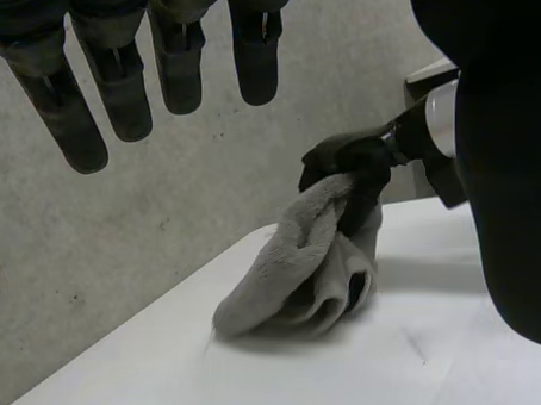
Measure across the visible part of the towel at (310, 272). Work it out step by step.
Physical span ≈ 12.1 cm
Edge pixels: (268, 243), (359, 306)
Apparent span = √((359 − 268)² + (306 − 243)²) = 111 px
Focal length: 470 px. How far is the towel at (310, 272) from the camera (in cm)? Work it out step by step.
Depth = focal length × physical span ÷ apparent span = 470 × 12.1 ÷ 111 = 51.2 cm
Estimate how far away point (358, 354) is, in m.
0.435
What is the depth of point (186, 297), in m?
0.767
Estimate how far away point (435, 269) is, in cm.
53.6
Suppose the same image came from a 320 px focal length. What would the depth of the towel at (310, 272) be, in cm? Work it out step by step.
Depth = focal length × physical span ÷ apparent span = 320 × 12.1 ÷ 111 = 34.9 cm
